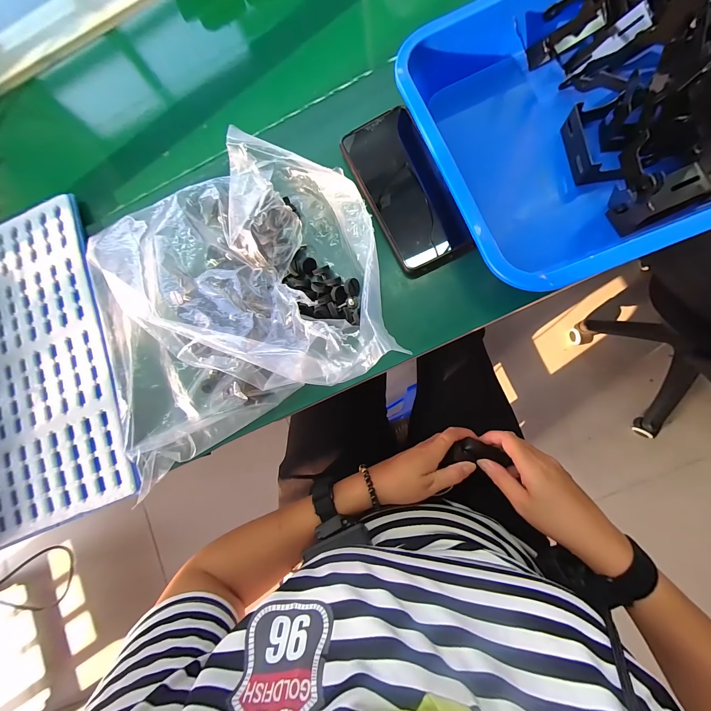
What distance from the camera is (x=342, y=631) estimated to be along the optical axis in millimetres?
199

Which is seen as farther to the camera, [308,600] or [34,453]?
[34,453]

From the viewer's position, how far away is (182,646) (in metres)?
0.234

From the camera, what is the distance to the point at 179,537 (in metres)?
1.337

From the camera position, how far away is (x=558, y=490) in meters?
0.311

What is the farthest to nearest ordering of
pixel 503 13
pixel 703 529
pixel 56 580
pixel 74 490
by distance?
pixel 56 580 > pixel 703 529 > pixel 74 490 > pixel 503 13

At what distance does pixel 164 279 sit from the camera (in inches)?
10.06

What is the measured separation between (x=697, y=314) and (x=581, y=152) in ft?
1.800

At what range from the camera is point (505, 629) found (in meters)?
0.197

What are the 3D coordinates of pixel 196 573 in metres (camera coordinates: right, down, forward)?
(-0.167, 0.228, 0.327)

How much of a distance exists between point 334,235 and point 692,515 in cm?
124.0

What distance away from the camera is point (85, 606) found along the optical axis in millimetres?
1212

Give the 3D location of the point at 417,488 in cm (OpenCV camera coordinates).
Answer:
(7.1, 15.1, 35.4)

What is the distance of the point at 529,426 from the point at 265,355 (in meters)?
0.983

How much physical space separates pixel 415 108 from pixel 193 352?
0.951 feet

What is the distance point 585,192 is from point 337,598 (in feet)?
1.293

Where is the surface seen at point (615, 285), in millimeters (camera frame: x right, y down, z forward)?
(811, -217, 974)

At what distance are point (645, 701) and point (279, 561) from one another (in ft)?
0.988

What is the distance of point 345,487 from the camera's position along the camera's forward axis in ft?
1.198

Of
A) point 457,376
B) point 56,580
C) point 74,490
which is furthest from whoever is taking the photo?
point 56,580

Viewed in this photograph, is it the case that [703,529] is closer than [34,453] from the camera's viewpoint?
No

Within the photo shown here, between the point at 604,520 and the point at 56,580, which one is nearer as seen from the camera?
the point at 604,520

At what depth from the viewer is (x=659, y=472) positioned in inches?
35.41
